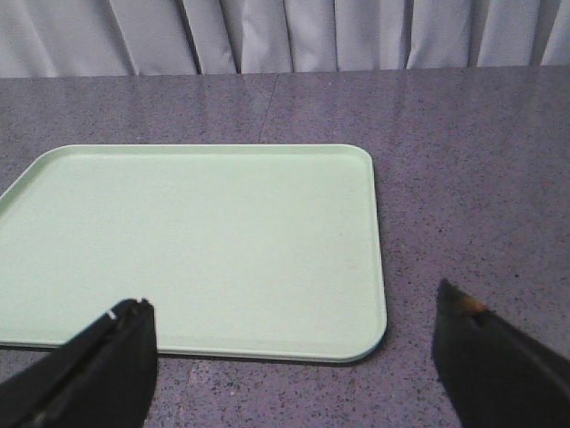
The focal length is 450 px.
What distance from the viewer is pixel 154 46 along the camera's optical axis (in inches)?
27.37

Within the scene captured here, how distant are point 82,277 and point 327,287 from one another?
20.3 centimetres

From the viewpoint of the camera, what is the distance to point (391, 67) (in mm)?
681

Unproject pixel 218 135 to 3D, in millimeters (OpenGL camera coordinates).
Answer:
(-82, 96, -548)

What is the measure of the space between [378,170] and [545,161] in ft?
0.557

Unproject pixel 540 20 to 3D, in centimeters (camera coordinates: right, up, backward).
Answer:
(35.2, 26.6, -62.0)

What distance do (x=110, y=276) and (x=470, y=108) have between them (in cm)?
46.2

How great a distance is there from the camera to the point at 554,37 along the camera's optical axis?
62.5 cm

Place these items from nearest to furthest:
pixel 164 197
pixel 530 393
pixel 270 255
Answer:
pixel 530 393, pixel 270 255, pixel 164 197

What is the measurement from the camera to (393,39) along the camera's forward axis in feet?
2.165

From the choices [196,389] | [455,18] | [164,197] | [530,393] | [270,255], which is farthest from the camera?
[455,18]

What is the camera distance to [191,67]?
712mm

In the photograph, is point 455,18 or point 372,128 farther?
point 455,18

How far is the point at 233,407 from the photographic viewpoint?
286 millimetres

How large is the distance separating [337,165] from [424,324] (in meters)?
0.208

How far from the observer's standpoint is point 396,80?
644 mm

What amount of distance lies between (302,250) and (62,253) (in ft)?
0.693

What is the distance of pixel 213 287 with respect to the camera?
0.360 meters

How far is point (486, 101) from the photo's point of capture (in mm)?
577

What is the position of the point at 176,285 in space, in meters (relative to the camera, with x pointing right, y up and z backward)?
(-0.088, -0.057, -0.364)

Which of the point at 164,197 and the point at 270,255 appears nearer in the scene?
the point at 270,255

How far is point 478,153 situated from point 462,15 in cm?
25.1

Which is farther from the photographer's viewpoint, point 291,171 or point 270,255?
point 291,171
